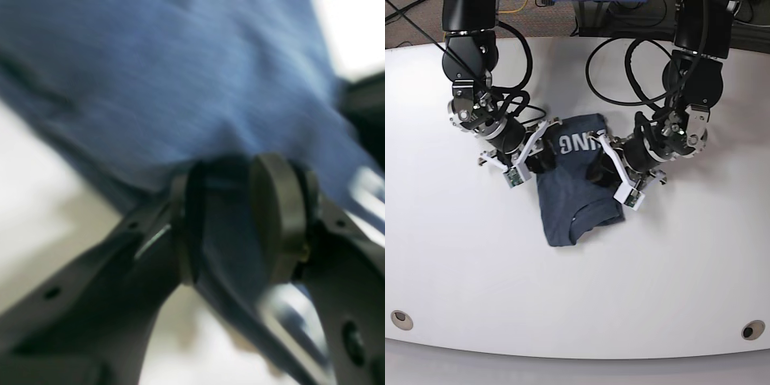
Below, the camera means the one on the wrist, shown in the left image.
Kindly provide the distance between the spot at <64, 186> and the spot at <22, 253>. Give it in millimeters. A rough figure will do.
From the spot at <64, 186> to the spot at <22, 253> it is 33 mm.

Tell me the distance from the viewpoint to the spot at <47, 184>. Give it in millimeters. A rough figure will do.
From the viewpoint of this photo, the spot at <47, 184> is 146 mm away.

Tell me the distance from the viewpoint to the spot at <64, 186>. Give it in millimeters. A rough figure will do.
The spot at <64, 186> appears at a camera distance of 147 mm.

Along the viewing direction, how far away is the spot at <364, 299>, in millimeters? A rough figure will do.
The photo places the spot at <364, 299> at a depth of 61 mm.

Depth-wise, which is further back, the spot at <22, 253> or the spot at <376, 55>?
Checking the spot at <22, 253> against the spot at <376, 55>, the farther from the camera turns out to be the spot at <376, 55>.

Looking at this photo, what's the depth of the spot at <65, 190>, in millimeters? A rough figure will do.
The distance from the camera to the spot at <65, 190> comes out to 147 mm.

